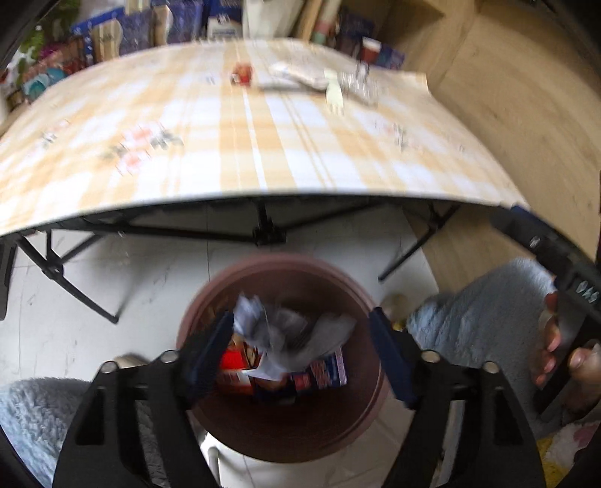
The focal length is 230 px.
Input: Less than 100 cm between the lens and the spot at (216,252)?
[A] No
[B] Yes
Output: [B]
Input: How far back from the lens is the brown trash bin seen at (286,436)?
[A] 11 cm
[B] 23 cm
Output: [B]
Input: Distance of the brown trash bin seen at (286,436) relative to the grey crumpled wrapper seen at (297,334)?
[A] 7 cm
[B] 15 cm
[C] 31 cm
[D] 64 cm
Output: [B]
Input: Judging from the image, how far is the spot at (216,252) from the spot at (331,282)?
[A] 43 cm
[B] 20 cm
Output: [A]
Input: Camera distance of the spot at (136,113)?
[A] 16 cm
[B] 9 cm
Output: [A]
Input: Distance of the spot at (469,269) relative to the spot at (112,216)?
[A] 88 cm
[B] 153 cm
[C] 264 cm
Output: [A]
Input: Could you estimate how far the grey crumpled wrapper seen at (297,334) is from the camera?
[A] 47 cm
[B] 70 cm
[C] 32 cm
Output: [C]
Input: What distance separates the spot at (210,408) from the camera?
[A] 72 cm
[B] 39 cm
[C] 21 cm
Output: [C]
